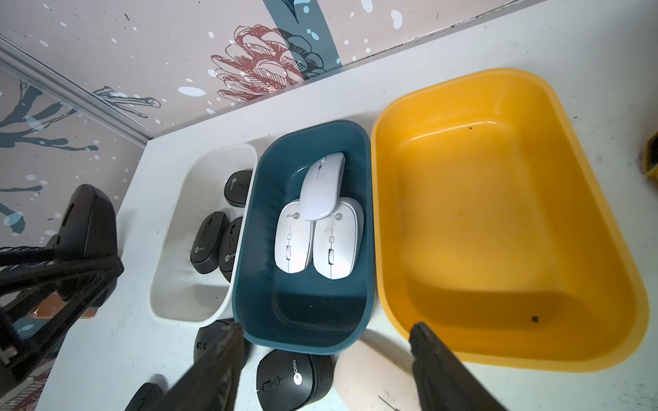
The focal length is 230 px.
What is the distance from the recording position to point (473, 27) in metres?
0.344

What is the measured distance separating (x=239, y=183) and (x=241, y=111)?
0.710ft

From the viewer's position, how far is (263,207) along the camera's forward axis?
1.074 ft

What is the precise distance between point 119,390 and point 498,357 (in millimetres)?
536

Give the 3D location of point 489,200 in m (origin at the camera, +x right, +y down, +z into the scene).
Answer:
(0.176, -0.002, 0.250)

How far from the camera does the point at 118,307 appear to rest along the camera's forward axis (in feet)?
1.484

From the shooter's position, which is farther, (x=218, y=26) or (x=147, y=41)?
(x=147, y=41)

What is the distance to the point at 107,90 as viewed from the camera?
0.579 metres

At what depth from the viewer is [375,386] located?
0.698ft

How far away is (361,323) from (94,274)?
211mm

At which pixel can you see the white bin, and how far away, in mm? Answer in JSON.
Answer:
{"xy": [177, 277], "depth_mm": 368}

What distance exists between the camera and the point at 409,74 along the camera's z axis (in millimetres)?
362

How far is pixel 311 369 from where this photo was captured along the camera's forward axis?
23.7 cm

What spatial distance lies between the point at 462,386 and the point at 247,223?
277mm

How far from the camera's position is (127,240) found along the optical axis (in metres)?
0.527

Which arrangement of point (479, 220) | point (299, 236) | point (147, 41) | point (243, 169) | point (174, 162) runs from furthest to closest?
point (174, 162) > point (147, 41) > point (243, 169) > point (299, 236) > point (479, 220)

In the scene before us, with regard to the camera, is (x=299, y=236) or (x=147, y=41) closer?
(x=299, y=236)

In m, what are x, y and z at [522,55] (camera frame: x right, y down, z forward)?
(0.252, -0.176, 0.295)
